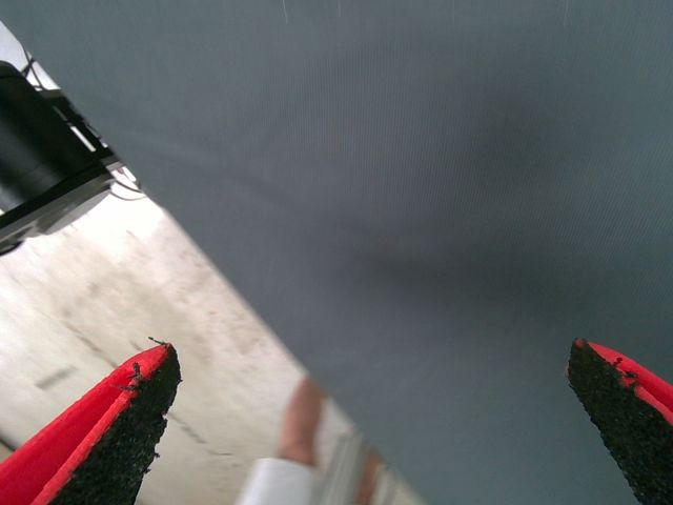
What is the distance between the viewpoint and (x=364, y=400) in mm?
285

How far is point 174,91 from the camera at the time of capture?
0.640ft

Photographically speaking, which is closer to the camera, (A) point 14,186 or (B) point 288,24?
(B) point 288,24

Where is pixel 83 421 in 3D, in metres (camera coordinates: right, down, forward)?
(-0.044, 0.028, 0.069)

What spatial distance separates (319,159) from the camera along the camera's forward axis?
0.193m

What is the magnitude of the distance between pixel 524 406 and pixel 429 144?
0.171 meters

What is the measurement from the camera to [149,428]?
8.2 cm

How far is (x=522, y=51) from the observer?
0.145m

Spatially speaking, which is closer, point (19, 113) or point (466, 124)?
point (466, 124)

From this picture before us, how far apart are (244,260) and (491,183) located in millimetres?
145

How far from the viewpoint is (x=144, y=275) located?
5.113 ft

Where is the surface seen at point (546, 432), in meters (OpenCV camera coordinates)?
(0.128, 0.107, 0.249)

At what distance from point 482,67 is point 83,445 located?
0.164 meters

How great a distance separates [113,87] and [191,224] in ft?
0.265

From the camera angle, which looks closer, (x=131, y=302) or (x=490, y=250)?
(x=490, y=250)

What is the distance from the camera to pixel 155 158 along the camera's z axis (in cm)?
22.0

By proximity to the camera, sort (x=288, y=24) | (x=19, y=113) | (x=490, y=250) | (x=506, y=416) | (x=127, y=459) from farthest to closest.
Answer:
(x=19, y=113), (x=506, y=416), (x=490, y=250), (x=288, y=24), (x=127, y=459)

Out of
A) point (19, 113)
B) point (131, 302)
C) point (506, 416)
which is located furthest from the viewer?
point (131, 302)

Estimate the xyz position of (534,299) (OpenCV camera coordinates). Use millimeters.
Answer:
(97, 19, 200)

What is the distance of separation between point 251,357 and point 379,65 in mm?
1648

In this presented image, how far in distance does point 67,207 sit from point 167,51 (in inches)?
14.40

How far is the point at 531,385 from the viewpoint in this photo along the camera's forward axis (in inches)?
9.13

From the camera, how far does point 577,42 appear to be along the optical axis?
0.139 meters
